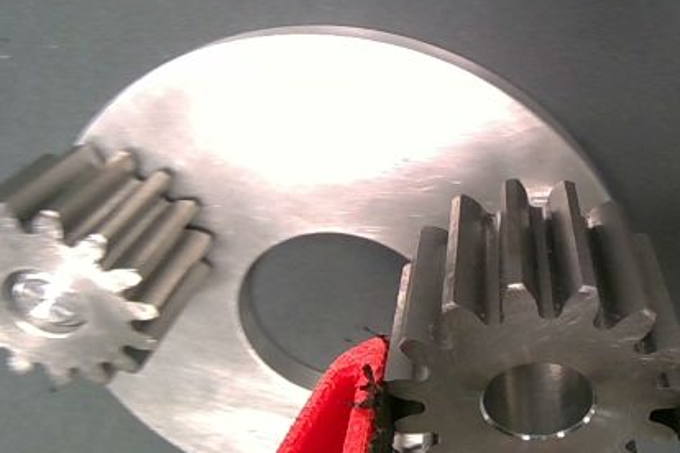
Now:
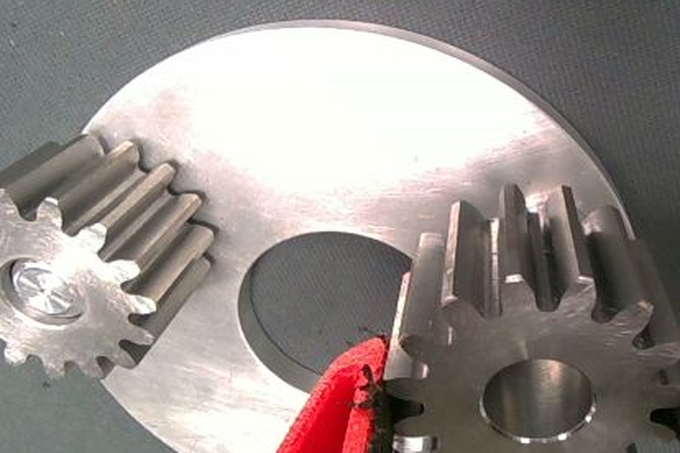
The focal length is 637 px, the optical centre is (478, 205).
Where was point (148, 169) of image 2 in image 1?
[144, 178]
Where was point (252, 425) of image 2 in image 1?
[255, 423]
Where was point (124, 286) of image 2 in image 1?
[125, 293]
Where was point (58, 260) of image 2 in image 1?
[59, 270]
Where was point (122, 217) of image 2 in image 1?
[120, 226]
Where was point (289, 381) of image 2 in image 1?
[291, 379]
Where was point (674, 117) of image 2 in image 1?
[658, 110]
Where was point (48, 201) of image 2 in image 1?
[47, 213]
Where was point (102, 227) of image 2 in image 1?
[101, 237]
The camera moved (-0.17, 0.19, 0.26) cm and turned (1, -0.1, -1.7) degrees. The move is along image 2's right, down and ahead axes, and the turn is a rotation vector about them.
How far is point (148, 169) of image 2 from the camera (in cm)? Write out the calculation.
In image 1: (144, 178)
Lens distortion: small
With the camera's turn undone = (144, 178) rotated by (-1, 0.1, 1.7) degrees = (146, 179)
Parallax in y = 179 − 169 = 10 px
Pixels from centre = 179 − 205 = -26 px
Depth = (focal length × move down − pixels from centre × move ahead) ÷ parallax = (637 × 0.19 − (-26) × 0.26) ÷ 10 = (121.03 − (-6.76)) ÷ 10 = 127.79 ÷ 10 = 12.8 cm
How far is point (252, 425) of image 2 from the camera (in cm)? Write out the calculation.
In image 1: (255, 423)
Lens distortion: small
With the camera's turn undone = (255, 423) rotated by (-1, 0.1, 1.7) degrees = (248, 429)
Parallax in x = 248 − 252 = -4 px, too small to triangulate
Estimated depth ≈ 16.7 cm
